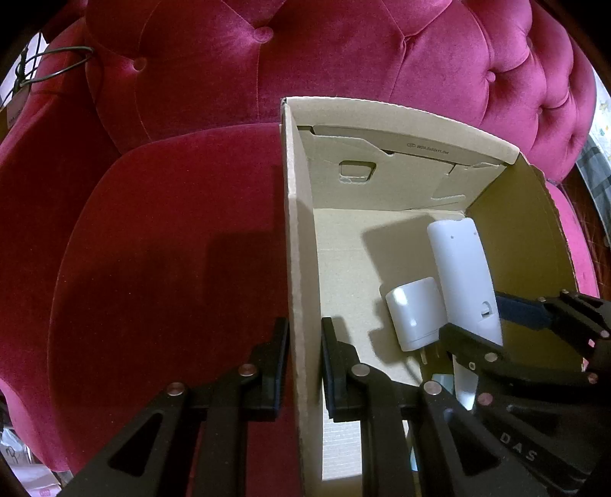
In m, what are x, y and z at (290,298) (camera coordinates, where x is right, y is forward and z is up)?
(-0.003, 0.076, -0.012)

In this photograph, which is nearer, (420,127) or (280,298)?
(420,127)

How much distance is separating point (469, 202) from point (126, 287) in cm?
37.1

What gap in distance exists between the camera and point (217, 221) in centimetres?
21.6

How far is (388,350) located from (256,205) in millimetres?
180

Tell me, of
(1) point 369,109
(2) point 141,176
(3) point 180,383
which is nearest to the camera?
(3) point 180,383

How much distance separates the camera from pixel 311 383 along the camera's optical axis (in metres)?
0.074

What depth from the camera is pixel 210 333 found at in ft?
0.564

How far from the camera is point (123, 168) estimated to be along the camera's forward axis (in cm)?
25.9

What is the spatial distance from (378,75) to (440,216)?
0.203m

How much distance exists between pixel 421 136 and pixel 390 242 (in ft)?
0.336

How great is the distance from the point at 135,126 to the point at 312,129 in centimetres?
32.6

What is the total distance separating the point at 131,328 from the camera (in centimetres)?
16.8

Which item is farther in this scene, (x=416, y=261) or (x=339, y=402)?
(x=416, y=261)

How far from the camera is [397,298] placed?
16.4cm

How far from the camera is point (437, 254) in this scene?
13.5cm

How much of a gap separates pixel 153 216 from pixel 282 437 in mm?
247

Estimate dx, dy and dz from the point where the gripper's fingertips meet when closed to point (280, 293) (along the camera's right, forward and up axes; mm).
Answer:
(-17, 57, 11)

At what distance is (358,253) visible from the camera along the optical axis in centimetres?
20.3

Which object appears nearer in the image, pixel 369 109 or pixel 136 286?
pixel 369 109

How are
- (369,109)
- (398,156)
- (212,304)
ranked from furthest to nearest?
1. (212,304)
2. (398,156)
3. (369,109)

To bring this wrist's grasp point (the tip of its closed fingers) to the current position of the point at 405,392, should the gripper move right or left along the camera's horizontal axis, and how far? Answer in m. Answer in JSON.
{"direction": "right", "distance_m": 0.037}

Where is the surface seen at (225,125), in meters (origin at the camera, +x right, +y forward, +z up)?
(-0.112, 0.292, 0.205)

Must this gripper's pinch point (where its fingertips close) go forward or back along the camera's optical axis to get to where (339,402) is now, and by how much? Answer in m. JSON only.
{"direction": "back", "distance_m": 0.064}

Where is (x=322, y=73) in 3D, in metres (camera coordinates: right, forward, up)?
(0.027, 0.229, 0.244)

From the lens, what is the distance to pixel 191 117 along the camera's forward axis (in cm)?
27.1

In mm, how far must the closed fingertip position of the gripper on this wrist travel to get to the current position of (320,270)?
73
